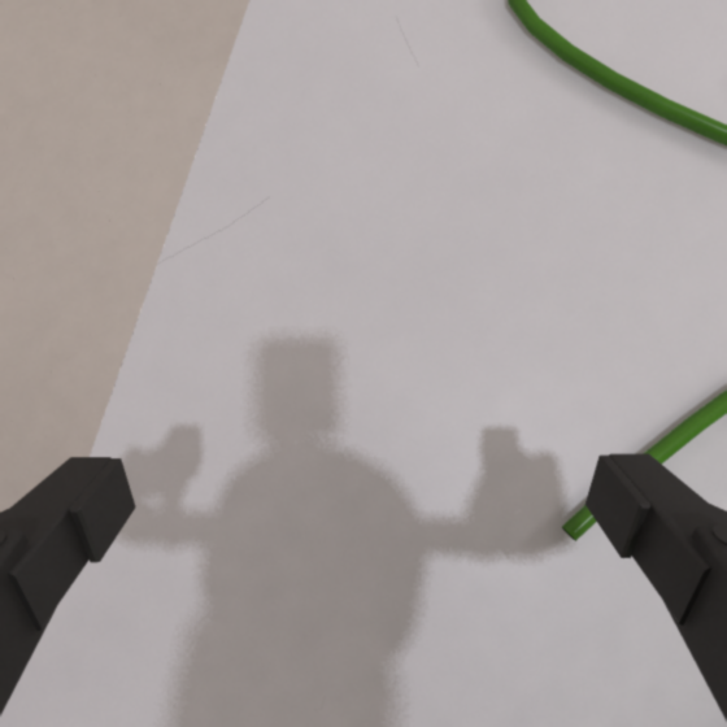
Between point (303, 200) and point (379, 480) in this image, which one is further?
point (303, 200)

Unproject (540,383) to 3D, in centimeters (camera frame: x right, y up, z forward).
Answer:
(6.6, -0.7, 15.7)

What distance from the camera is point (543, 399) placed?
156 mm

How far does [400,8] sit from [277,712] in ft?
0.963

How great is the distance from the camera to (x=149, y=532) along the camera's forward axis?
16.4 centimetres

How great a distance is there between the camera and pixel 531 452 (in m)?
0.153

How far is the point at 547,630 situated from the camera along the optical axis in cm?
14.2

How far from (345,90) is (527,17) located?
0.271 ft

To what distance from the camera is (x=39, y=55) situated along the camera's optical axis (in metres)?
1.150

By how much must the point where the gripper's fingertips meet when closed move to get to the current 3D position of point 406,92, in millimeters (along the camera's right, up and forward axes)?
(20, 146, 92)

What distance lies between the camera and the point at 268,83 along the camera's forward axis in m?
0.197

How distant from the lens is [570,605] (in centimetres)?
14.2

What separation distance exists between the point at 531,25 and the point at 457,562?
221mm

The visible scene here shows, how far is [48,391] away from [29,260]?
338 mm

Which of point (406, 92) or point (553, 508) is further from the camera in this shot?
point (406, 92)

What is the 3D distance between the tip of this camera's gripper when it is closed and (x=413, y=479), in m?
0.066

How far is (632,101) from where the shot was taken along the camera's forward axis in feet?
0.565

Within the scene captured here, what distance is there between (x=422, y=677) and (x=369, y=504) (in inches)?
2.31

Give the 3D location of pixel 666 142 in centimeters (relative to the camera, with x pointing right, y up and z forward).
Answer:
(12.1, 8.8, 16.9)

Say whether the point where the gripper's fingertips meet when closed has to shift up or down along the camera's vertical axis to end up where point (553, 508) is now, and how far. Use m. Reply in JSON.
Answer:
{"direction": "down", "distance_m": 0.025}

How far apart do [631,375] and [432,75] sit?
0.152 m

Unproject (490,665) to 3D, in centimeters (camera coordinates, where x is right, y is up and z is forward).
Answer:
(4.2, -10.1, 14.2)

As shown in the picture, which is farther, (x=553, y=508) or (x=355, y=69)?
(x=355, y=69)

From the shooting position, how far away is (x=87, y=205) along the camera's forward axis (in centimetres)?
103.8

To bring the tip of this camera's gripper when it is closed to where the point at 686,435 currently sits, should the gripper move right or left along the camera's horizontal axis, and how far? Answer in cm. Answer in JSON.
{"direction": "right", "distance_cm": 10.9}
